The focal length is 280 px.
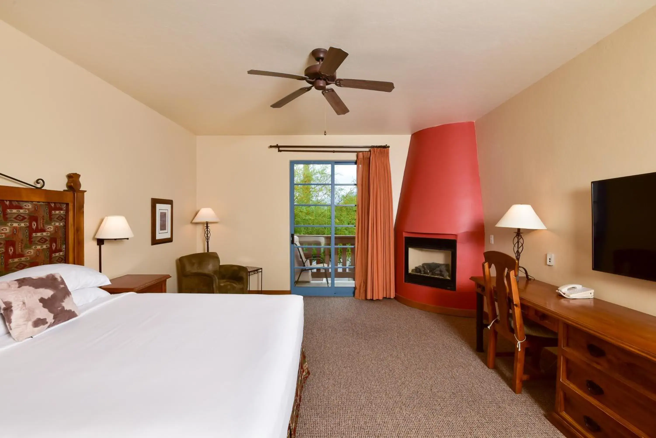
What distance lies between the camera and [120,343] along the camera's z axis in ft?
4.62

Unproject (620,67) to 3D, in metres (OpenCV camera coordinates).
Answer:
(2.00, -1.03, 1.94)

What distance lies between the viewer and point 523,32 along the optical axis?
1.97m

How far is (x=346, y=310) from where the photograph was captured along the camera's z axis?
3.92 m

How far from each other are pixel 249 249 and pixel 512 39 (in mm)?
4035

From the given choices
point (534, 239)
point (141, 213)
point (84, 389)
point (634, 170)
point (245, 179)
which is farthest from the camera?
point (245, 179)

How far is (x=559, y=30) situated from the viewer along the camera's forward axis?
1.95 meters

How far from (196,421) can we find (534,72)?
3361 millimetres

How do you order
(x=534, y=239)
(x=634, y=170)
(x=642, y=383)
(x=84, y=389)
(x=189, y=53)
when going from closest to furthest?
(x=84, y=389) → (x=642, y=383) → (x=634, y=170) → (x=189, y=53) → (x=534, y=239)

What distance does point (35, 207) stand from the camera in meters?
2.08

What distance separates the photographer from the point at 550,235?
252 centimetres

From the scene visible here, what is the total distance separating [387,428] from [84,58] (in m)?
3.56

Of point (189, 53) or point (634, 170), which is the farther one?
point (189, 53)

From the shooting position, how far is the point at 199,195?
4574mm

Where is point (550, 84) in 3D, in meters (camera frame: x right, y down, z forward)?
(1.98, -1.19, 2.52)

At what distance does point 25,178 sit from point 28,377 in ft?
5.45

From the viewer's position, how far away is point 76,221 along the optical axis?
239 cm

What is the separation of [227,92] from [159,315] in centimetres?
223

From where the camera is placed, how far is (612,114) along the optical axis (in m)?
1.99

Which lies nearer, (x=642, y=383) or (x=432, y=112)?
(x=642, y=383)

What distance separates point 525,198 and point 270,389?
2960mm

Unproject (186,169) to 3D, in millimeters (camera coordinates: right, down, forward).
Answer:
(-2117, -746, 4242)
